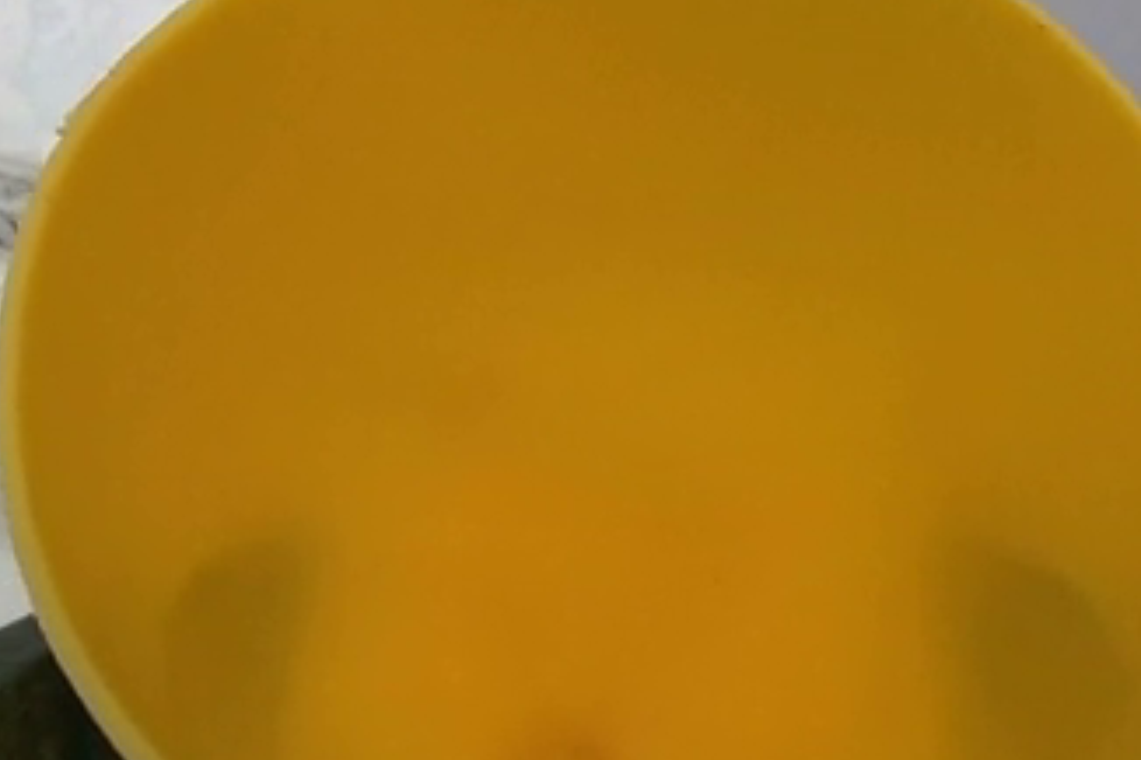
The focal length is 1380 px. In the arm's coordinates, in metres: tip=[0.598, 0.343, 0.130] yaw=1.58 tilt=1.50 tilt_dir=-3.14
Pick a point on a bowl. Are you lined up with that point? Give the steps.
Bowl: pixel (621, 471)
Going straight down, the gripper lands at: (628, 542)
Offset right in the image ≈ -0.002 m
Offset up in the image ≈ 0.005 m
Image right, in the arm's axes = (cos(yaw), sin(yaw)) = (cos(1.58), sin(1.58)) = (-0.009, 1.000)
Image up, in the arm's axes = (-sin(yaw), cos(yaw)) = (-1.000, -0.009)
Move = offset right × image right + offset up × image up = -0.002 × (-0.009, 1.000) + 0.005 × (-1.000, -0.009) = (-0.005, -0.002) m
Goal = tip + move = (0.598, 0.343) + (-0.005, -0.002) = (0.593, 0.341) m
Length of the move = √((-0.005)² + (-0.002)²) = 0.005 m
Lined up (within 0.02 m)? 0.005 < 0.02, so yes
